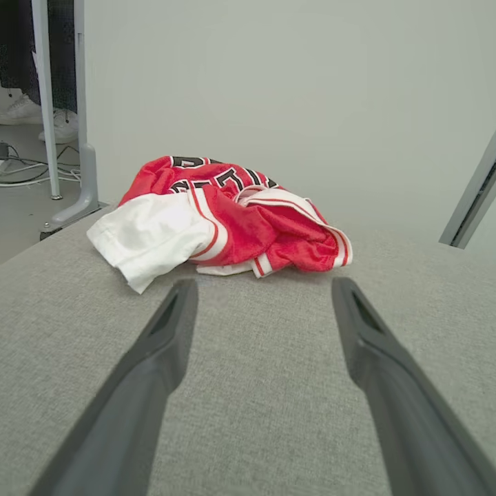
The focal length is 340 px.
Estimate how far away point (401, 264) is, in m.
0.384
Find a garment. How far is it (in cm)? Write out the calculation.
Position in the image: (252, 236)
Endpoints: (87, 232), (313, 205)
Size in the image = sqrt((313 - 87)^2 + (232 - 205)^2) = 228 px
Physical size ≈ 20.7 cm
Depth = focal length * physical size / size in the image = 340 * 20.7 / 228 = 30.9 cm
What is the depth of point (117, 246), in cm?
29.1
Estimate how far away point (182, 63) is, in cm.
77.4
